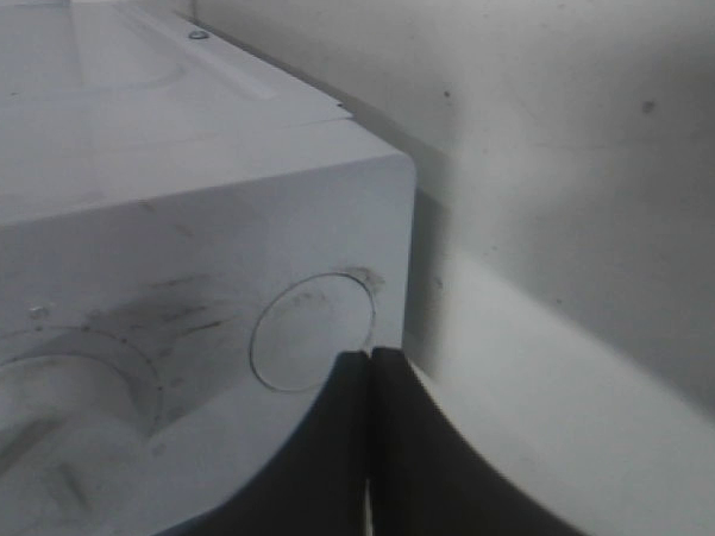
Seen from the camera, which is farther off, point (461,137) or point (690,276)? Return JSON.

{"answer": "point (461,137)"}

How far is the round button located at (313,332) from where the picture was taken in meters? Return JSON.

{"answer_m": 0.153}

Report the depth value at point (63,161). Measure in meters. Return JSON.

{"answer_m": 0.128}

If you measured straight from point (685,54) to the round button located at (313,332) with a ruler, what would you get in meters? Return JSON.

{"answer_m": 0.101}

What's the camera depth reading for point (436,530) in meters? Return JSON.

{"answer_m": 0.063}

